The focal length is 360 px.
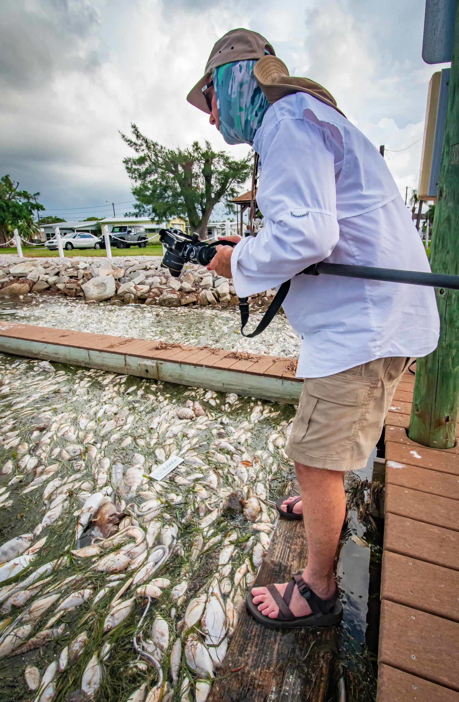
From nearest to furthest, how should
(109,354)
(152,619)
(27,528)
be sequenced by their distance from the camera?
(152,619), (27,528), (109,354)

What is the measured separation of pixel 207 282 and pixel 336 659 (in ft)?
23.2

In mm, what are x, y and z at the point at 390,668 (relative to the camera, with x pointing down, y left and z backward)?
(826, -418, -939)

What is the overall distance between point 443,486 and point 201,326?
438 cm

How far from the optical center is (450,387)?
1.79m

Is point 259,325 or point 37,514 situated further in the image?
point 37,514

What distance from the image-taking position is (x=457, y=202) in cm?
164

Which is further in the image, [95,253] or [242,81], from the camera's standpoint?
[95,253]

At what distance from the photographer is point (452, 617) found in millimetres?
1042

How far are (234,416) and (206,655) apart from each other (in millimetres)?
1784

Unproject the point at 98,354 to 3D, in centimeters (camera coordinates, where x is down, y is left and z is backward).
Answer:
(4, 135, -371)

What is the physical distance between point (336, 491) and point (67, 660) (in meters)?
1.09

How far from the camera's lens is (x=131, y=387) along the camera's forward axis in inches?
135

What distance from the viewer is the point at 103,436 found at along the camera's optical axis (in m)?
2.66

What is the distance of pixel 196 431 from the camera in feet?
8.87

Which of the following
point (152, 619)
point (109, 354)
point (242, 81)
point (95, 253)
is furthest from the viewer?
point (95, 253)

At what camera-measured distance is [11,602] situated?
56.9 inches

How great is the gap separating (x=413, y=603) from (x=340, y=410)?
0.64 m

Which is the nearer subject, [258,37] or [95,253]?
[258,37]

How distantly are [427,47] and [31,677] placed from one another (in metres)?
3.01

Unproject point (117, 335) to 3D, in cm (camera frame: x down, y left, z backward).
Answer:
(-21, 159, -513)

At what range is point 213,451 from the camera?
2.48 metres

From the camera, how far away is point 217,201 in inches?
898
